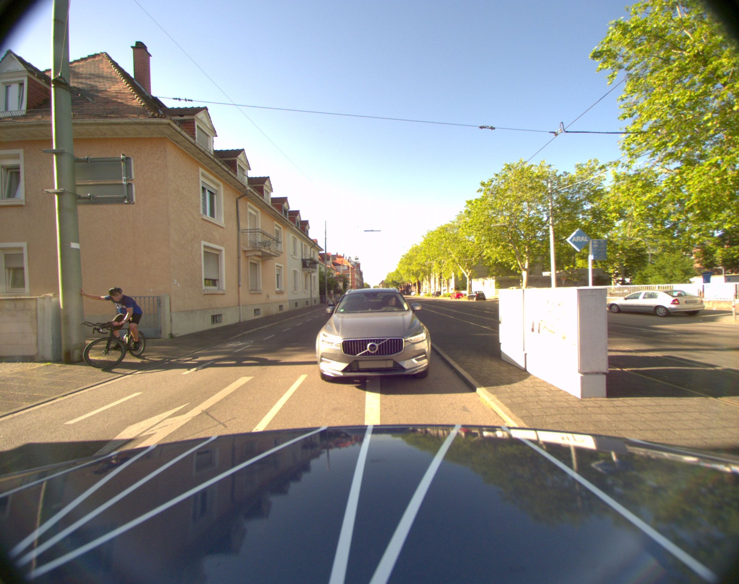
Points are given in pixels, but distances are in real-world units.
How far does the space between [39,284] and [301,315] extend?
39.7ft

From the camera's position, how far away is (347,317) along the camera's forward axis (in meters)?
6.40

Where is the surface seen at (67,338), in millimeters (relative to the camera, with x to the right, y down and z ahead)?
(-6802, 980, 5811)

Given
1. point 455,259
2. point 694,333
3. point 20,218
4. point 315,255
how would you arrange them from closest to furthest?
1. point 694,333
2. point 20,218
3. point 315,255
4. point 455,259

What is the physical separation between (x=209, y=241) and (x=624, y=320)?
19.7 metres

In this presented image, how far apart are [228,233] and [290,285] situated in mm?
10000

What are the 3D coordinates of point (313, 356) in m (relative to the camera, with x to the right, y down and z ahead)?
(-0.92, 0.98, 4.18)

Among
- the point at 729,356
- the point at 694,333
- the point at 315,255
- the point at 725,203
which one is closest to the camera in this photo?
the point at 729,356

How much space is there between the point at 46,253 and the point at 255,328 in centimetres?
746

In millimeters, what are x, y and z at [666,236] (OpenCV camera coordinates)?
(43464, -8544, 38191)

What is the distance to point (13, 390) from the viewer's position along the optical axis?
471 cm

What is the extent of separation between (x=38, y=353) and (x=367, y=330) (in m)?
7.52

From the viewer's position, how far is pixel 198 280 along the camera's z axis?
10.8 meters

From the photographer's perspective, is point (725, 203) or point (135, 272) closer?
point (135, 272)

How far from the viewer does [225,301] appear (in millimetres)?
12742

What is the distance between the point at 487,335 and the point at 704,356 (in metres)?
4.52

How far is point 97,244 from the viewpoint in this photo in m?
9.20

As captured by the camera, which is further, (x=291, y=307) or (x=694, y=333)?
(x=291, y=307)

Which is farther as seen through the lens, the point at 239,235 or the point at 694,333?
the point at 239,235

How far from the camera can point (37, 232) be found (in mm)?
9198

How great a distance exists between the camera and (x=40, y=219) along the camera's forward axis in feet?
30.2

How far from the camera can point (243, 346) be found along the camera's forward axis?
29.3 ft

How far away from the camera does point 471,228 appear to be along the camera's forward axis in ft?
95.5
